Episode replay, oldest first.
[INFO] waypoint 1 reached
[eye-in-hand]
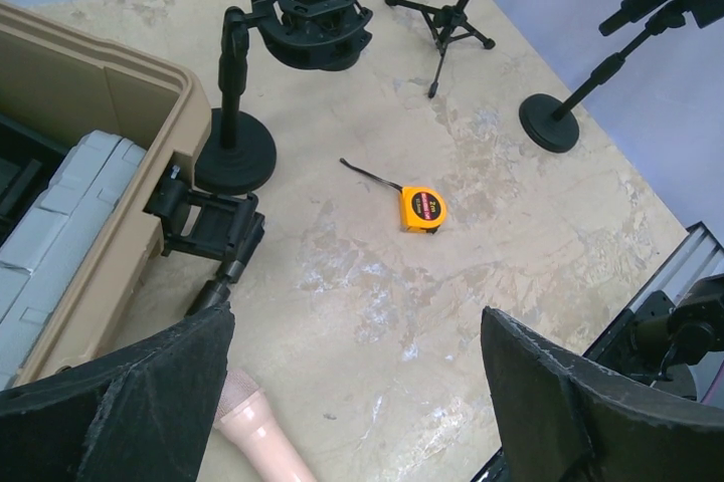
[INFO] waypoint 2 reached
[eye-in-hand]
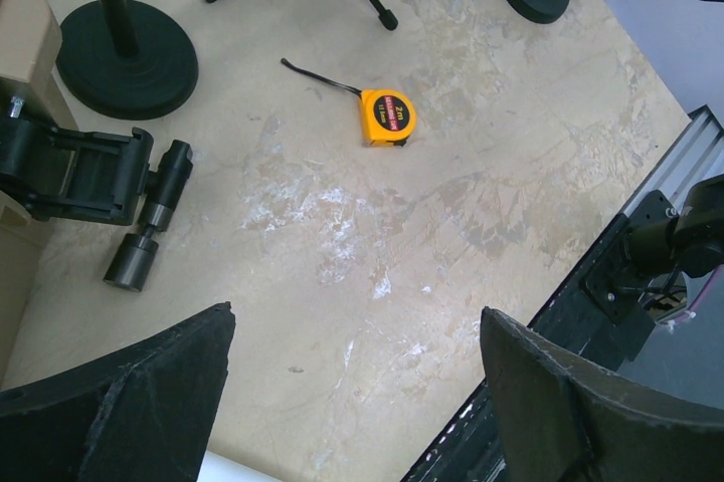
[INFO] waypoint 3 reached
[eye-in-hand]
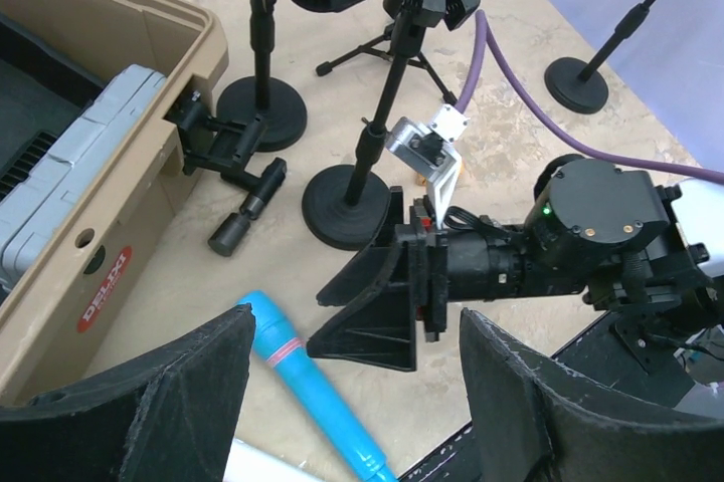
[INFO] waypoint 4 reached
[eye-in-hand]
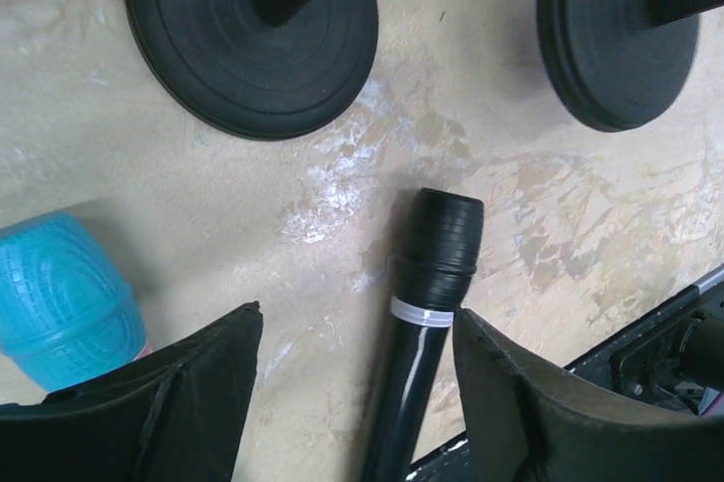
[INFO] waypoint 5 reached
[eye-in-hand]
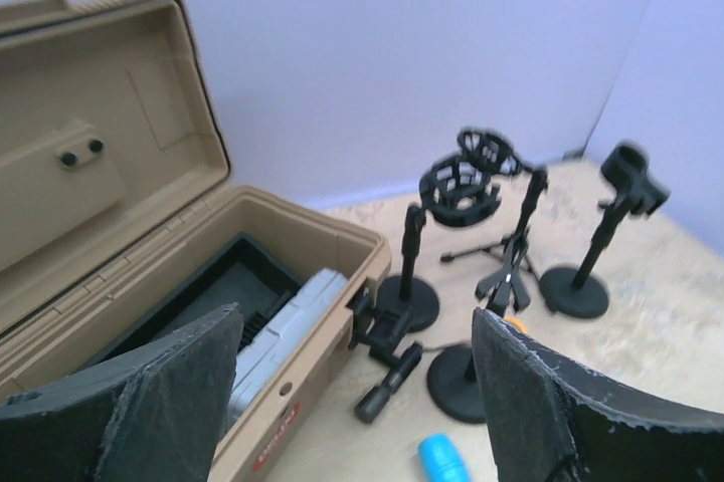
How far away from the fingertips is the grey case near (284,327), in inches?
~12.4 inches

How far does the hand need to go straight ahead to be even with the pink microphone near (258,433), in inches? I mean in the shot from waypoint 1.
~1.6 inches

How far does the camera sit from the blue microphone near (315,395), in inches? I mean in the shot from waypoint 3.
~15.6 inches

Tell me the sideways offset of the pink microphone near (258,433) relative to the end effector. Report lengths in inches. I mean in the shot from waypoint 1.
3.7 inches left

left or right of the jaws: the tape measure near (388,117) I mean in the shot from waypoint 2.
right

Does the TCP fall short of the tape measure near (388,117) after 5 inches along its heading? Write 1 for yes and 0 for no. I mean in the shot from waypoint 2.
1

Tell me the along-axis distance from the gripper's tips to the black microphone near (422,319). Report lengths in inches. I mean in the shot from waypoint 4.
~1.6 inches

